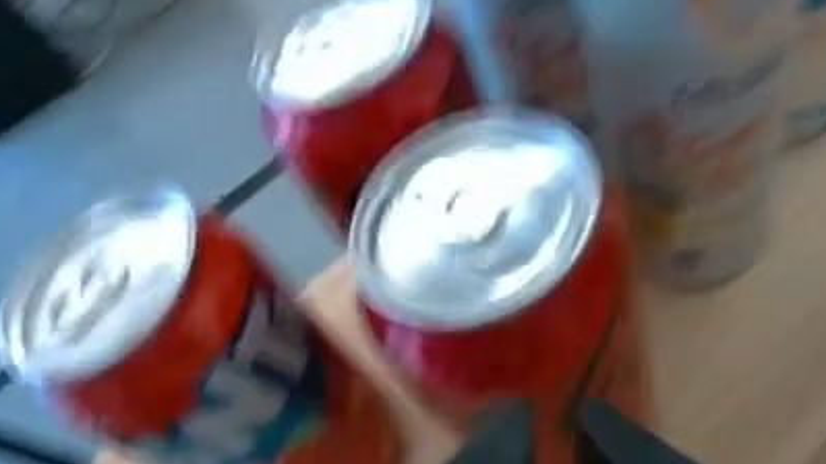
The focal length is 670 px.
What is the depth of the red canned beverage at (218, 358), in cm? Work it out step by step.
True size: about 5.6 cm
Endpoints: (143, 456), (276, 284)
Apparent size = sqrt((276 - 143)^2 + (456 - 284)^2) = 217 px
Depth = focal length * true size / apparent size = 670 * 5.6 / 217 = 17.3 cm
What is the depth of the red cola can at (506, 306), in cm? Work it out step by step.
True size: about 5.9 cm
Endpoints: (425, 390), (614, 195)
Apparent size = sqrt((614 - 425)^2 + (390 - 195)^2) = 272 px
Depth = focal length * true size / apparent size = 670 * 5.9 / 272 = 14.5 cm
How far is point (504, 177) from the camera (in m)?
0.146
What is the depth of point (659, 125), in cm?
18.5
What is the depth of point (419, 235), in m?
0.145
